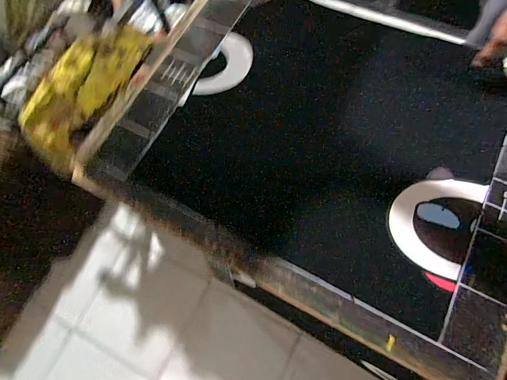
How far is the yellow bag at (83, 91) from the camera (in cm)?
74.5
